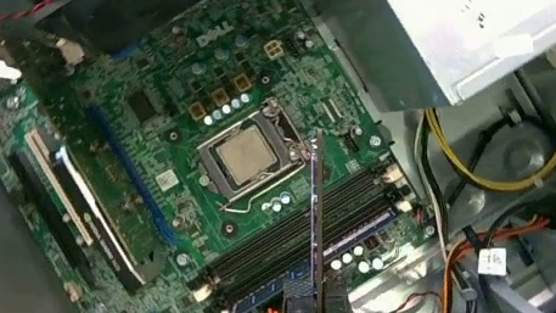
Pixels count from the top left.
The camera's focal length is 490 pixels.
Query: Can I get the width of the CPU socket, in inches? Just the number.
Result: 1.8
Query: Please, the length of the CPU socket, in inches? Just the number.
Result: 2.6
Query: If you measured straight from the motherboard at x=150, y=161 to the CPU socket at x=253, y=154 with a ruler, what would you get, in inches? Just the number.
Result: 2.9
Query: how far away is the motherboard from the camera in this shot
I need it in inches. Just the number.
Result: 13.2
